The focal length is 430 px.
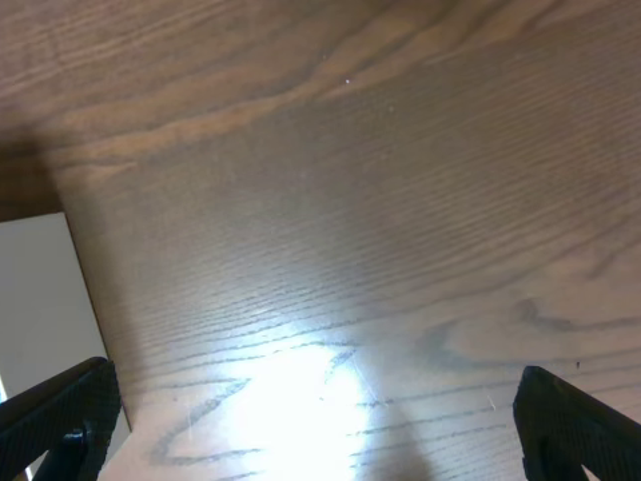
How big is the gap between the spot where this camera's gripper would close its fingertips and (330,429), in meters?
0.272

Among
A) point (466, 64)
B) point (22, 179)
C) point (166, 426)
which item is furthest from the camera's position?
point (166, 426)

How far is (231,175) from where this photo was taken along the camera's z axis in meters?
0.313

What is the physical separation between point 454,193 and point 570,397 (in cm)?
24.4

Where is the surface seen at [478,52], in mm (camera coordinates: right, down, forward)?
(107, -127, 293)

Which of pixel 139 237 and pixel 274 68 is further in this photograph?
pixel 139 237

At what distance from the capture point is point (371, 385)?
1.097 ft

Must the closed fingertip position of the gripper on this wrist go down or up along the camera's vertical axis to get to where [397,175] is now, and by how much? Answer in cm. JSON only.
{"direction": "up", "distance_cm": 8.0}

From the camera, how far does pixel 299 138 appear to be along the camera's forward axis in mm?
307

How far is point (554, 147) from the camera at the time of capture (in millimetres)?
301

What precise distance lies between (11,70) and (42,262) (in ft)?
0.476

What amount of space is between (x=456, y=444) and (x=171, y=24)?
376 millimetres

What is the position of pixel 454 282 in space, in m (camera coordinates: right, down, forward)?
(0.098, 0.031, 0.319)

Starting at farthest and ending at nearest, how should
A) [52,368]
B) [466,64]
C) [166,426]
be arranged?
[166,426]
[466,64]
[52,368]

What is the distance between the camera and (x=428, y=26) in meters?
0.292

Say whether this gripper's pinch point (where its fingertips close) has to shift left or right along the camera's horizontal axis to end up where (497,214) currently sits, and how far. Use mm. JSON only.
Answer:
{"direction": "right", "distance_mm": 128}

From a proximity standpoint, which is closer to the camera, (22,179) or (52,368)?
(52,368)

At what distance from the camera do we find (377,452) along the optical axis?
0.344 m

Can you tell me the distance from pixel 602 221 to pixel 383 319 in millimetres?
169

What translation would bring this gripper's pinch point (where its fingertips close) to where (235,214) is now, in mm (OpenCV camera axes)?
(-60, -54, 222)

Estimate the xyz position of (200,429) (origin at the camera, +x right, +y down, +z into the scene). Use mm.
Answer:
(-97, 152, 346)

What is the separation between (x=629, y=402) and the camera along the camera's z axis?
1.077 feet

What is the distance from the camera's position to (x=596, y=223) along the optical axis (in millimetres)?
308

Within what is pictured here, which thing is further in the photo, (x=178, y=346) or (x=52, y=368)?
(x=178, y=346)

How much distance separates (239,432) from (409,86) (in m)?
0.292

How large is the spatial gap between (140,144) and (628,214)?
35.0 centimetres

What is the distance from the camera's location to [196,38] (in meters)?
0.298
